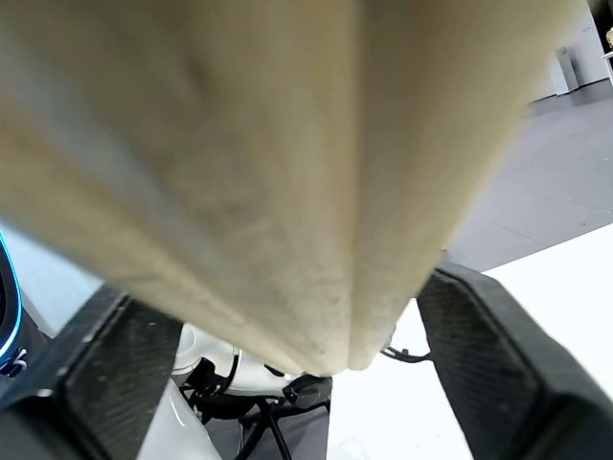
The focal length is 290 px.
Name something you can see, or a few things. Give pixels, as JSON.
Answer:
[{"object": "leg", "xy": [287, 162]}]

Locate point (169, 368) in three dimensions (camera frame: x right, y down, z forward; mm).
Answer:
(-36, 32, 78)

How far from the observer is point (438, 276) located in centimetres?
7.4

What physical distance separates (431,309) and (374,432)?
0.450 m

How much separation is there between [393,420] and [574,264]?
1.481ft

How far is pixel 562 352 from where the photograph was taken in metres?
0.055

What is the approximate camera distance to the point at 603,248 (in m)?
0.538

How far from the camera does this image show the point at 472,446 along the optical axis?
0.065 m

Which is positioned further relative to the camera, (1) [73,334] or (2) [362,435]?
(2) [362,435]

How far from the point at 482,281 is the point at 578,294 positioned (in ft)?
1.895

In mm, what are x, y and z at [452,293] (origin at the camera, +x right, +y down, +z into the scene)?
(36, 11, 70)

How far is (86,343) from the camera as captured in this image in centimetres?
5.5

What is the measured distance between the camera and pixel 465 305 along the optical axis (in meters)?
0.066

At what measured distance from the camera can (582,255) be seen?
553 millimetres

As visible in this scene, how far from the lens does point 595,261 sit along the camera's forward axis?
523mm

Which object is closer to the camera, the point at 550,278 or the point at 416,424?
the point at 416,424

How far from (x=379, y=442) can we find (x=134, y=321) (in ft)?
1.517
